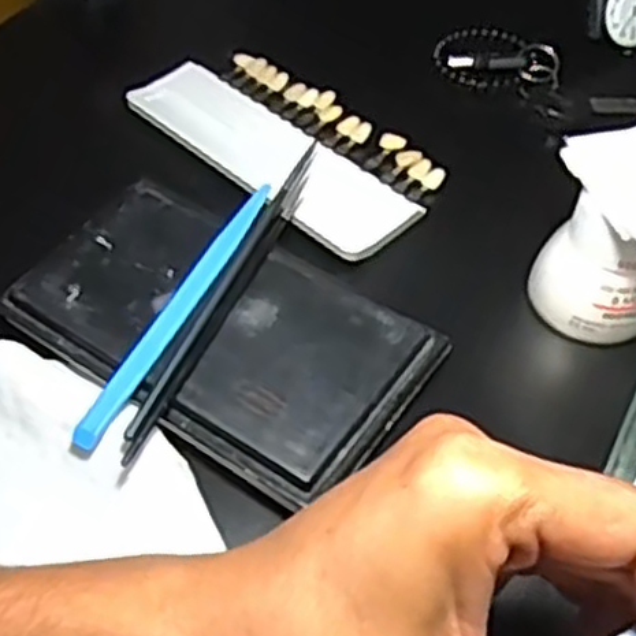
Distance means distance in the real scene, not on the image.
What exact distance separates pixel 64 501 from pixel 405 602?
0.155 m

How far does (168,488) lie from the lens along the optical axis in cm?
33.5

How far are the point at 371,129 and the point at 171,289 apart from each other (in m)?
0.147

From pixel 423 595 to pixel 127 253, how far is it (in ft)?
0.700

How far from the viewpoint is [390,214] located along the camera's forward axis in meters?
0.435

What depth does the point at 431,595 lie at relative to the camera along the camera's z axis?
0.728 feet

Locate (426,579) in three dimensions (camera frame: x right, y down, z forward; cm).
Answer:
(2.4, 5.9, 22.1)

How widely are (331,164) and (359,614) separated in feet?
0.882

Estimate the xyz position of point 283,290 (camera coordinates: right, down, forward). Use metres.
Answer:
(-0.014, -0.011, 0.379)

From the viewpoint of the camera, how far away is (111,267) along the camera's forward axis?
38.4cm

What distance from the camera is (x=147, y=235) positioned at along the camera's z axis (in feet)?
1.291

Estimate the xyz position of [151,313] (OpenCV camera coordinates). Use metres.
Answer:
(-0.065, -0.002, 0.368)

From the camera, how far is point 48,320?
36.5 cm

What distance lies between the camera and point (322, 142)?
472 mm

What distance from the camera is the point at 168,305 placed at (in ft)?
1.202

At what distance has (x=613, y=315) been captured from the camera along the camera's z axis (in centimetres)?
39.0

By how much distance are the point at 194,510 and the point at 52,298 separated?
10.3 cm
